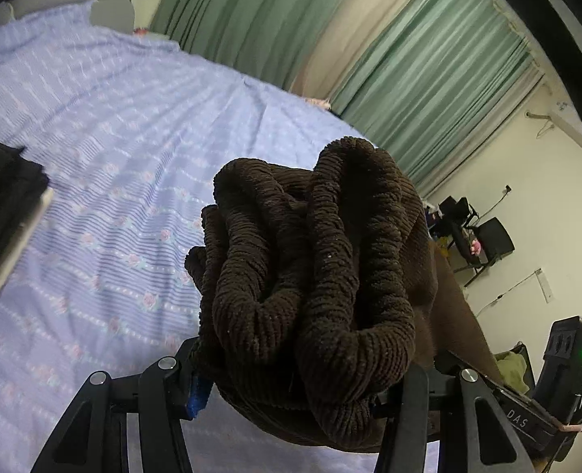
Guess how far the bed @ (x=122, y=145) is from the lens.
Around 385 millimetres.

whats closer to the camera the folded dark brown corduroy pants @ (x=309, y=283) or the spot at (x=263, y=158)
Going with the folded dark brown corduroy pants @ (x=309, y=283).

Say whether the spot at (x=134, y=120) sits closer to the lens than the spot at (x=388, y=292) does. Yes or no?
No.

